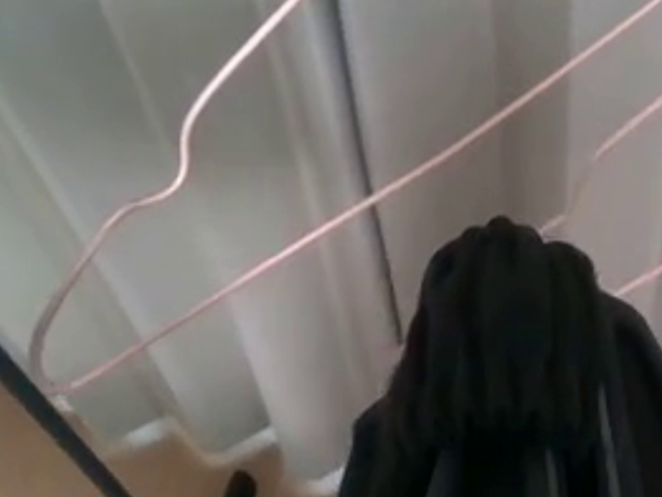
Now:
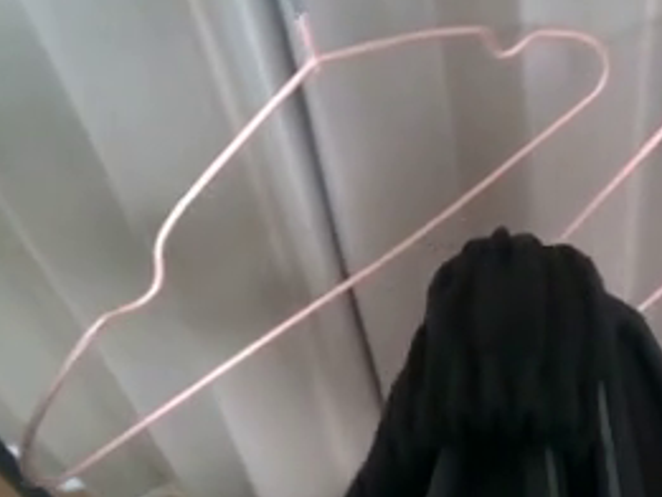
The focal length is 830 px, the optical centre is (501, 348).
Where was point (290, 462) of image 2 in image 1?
[305, 380]
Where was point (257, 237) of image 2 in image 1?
[276, 145]
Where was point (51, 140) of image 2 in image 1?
[61, 28]
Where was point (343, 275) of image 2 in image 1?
[367, 189]
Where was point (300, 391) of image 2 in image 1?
[317, 305]
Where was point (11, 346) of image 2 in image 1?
[15, 250]
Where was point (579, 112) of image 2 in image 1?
[632, 21]
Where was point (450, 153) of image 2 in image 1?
[487, 62]
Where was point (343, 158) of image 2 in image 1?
[374, 60]
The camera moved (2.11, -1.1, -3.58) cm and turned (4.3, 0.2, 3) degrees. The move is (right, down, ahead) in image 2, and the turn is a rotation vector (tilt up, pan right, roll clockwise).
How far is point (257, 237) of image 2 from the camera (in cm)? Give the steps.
Same point in image 1: (276, 145)
Lens distortion: small
With the camera's turn undone = (276, 145) rotated by (-4.3, -0.2, -3) degrees = (268, 222)
Parallax in y = 222 − 237 = -15 px
Pixels from centre = 222 − 348 = -126 px
Depth = (focal length × move down − pixels from centre × move ahead) ÷ parallax = (830 × (-1.1) − (-126) × (-3.58)) ÷ (-15) = (-913 − 451.08) ÷ (-15) = -1364.08 ÷ (-15) = 90.9 cm
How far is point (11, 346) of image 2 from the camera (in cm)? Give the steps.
Same point in image 1: (15, 250)
Lens distortion: small
With the camera's turn undone = (15, 250) rotated by (-4.3, -0.2, -3) degrees = (11, 338)
Parallax in y = 338 − 346 = -8 px, too small to triangulate
Estimated depth ≈ 112.3 cm
